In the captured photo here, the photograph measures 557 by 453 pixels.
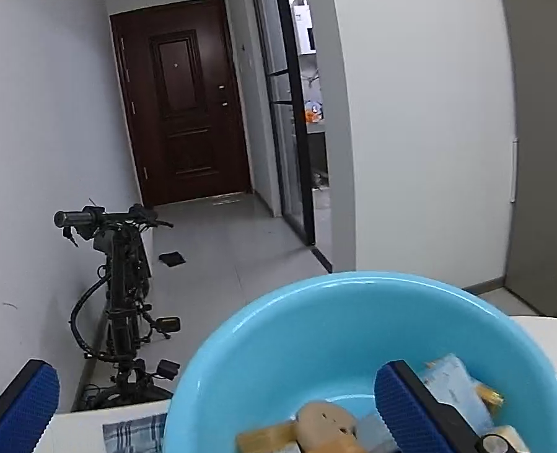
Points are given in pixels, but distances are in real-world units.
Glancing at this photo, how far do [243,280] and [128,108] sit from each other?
2463mm

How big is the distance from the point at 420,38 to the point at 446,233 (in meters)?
0.892

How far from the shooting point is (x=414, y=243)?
168.5 centimetres

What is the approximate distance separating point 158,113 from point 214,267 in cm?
208.0

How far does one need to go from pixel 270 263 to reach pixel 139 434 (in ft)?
7.092

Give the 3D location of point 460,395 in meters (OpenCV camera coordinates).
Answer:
(0.153, 0.131, 0.264)

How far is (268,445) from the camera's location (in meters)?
0.269

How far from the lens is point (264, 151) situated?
3402 mm

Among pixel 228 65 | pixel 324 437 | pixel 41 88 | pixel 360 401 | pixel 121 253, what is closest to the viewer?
pixel 324 437

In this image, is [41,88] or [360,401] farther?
[41,88]

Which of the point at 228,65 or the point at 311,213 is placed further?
the point at 228,65

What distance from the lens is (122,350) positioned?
95.3cm

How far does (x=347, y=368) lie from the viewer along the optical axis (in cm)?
35.8

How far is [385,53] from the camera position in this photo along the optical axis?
1.377 metres

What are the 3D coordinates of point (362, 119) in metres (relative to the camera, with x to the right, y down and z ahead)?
(0.341, -0.422, 1.444)

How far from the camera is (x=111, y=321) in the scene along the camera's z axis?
3.089ft

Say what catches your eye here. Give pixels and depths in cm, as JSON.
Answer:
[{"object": "light blue bowl", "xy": [219, 361], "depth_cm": 27.0}]

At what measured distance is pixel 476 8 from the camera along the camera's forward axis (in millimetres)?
1385
